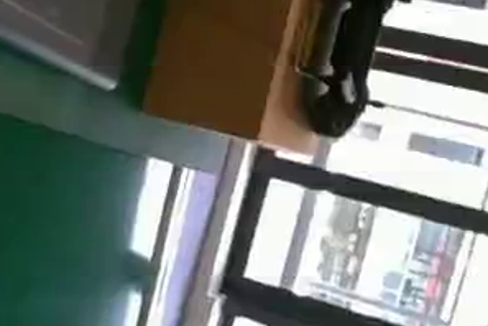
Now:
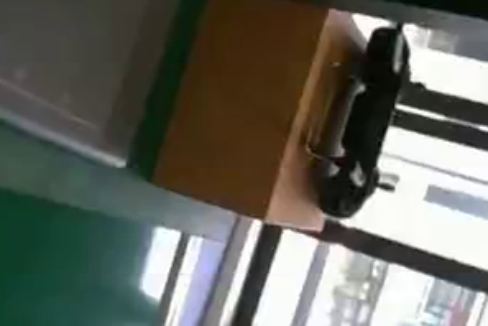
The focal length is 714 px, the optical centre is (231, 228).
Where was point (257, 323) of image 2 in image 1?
[249, 275]
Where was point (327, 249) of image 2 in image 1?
[314, 198]
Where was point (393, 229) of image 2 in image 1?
[379, 174]
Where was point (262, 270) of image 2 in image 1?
[251, 217]
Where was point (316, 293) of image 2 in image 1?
[305, 245]
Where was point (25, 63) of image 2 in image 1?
out of view
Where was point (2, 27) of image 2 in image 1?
out of view
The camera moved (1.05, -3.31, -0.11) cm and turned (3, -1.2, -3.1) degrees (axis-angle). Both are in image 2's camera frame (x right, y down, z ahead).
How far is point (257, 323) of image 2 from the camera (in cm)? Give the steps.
Same point in image 1: (249, 275)
Lens distortion: small
With the camera's turn undone = (249, 275) rotated by (-3, 1.2, 3.1) degrees = (260, 314)
Parallax in y = 314 − 323 = -9 px, too small to triangulate
Depth ≈ 307.5 cm
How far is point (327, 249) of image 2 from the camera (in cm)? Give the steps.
Same point in image 1: (314, 198)
Lens distortion: small
With the camera's turn undone = (314, 198) rotated by (-3, 1.2, 3.1) degrees = (330, 240)
Parallax in y = 240 − 249 = -9 px, too small to triangulate
Depth ≈ 299.5 cm
